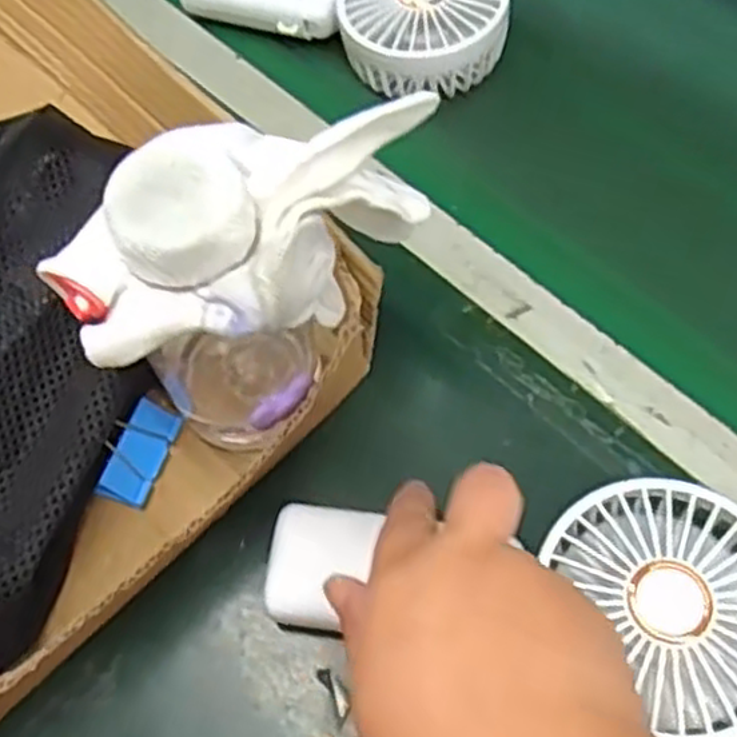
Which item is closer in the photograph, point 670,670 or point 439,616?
point 439,616

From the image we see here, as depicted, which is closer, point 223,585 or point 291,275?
point 291,275

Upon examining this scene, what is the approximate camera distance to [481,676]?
24.2cm

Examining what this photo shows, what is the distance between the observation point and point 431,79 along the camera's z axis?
1.486ft

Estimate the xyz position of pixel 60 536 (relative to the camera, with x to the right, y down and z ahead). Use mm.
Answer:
(-119, 65, 343)

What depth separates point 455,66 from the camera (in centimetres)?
44.9

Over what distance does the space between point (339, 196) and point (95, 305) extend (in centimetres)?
8.4

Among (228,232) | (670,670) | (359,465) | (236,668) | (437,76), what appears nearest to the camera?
(228,232)

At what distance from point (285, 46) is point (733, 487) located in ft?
1.089

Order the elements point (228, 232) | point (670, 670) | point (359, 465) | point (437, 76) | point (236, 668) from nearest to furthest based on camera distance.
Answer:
point (228, 232) → point (670, 670) → point (236, 668) → point (359, 465) → point (437, 76)

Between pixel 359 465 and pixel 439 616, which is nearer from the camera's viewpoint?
pixel 439 616

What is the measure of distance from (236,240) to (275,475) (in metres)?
0.142

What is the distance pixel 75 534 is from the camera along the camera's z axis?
0.361 metres

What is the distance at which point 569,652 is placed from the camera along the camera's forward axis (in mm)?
248

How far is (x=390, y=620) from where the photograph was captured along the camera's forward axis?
270 millimetres

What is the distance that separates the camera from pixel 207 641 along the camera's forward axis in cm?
35.2

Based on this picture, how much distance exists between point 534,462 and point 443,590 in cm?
11.9

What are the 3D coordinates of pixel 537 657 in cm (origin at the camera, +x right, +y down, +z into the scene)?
(4.5, 7.7, 24.5)

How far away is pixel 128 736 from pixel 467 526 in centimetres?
15.9

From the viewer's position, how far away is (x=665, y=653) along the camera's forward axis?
0.303m

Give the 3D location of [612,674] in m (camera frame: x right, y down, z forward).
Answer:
(0.066, 0.083, 0.248)

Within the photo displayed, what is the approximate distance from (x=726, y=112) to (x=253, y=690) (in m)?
0.373

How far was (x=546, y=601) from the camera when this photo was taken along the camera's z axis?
0.861ft
